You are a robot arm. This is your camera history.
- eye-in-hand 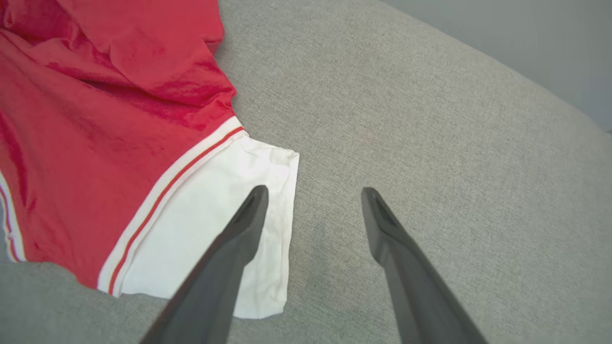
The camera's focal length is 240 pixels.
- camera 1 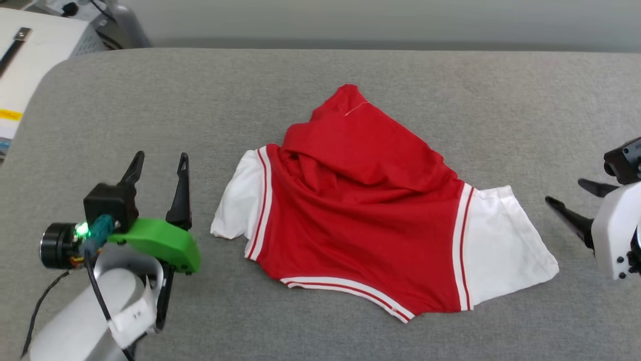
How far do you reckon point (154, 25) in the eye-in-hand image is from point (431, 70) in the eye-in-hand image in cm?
28.2 centimetres

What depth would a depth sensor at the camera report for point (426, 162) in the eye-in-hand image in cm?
21.7 centimetres

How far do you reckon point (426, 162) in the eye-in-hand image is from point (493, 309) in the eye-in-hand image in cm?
13.5 centimetres

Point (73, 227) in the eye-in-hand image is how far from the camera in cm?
17.5 centimetres

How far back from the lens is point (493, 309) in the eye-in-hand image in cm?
19.0 centimetres

